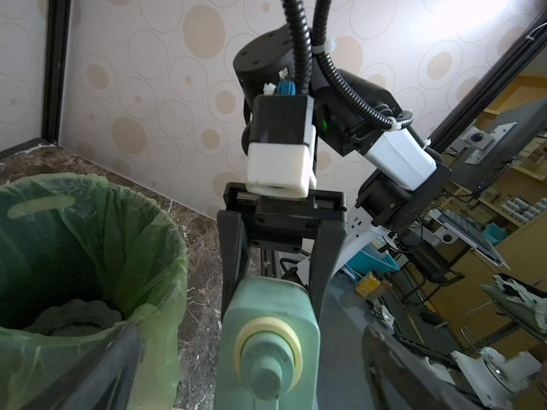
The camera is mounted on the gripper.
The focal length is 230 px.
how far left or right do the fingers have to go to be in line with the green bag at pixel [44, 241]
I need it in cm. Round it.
26 left

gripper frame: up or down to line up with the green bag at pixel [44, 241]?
down

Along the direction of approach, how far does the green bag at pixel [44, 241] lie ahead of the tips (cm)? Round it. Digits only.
18

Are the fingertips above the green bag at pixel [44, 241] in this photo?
no

